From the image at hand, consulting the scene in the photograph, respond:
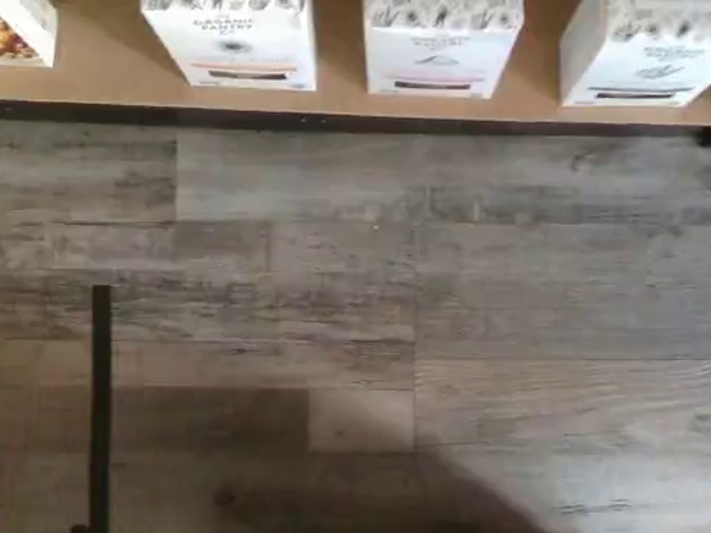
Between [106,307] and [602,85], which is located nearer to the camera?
[602,85]

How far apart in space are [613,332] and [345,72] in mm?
378

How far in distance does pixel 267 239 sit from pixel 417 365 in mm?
202

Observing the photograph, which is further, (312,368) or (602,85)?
(312,368)

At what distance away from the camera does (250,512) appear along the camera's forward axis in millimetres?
873

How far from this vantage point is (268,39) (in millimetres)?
726

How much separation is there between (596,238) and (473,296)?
14.3cm

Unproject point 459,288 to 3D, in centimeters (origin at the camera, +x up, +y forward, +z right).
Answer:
(-2.3, 89.4, 10.8)

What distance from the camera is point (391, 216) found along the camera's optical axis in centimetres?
90.6

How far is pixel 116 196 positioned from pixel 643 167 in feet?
1.804

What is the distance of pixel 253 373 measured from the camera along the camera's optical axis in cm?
89.1

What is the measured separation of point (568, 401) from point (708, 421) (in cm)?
14.5

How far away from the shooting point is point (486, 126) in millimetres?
896

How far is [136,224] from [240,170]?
4.68 inches

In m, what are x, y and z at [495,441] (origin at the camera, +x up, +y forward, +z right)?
(-0.178, 0.874, 0.142)

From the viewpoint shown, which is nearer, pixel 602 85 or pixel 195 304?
pixel 602 85

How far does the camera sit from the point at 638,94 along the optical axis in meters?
0.793

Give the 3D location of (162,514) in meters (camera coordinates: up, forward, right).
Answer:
(-0.248, 0.877, -0.192)

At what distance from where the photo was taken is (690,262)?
89.2cm

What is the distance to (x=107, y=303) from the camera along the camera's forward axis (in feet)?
2.966

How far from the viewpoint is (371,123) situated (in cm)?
88.9
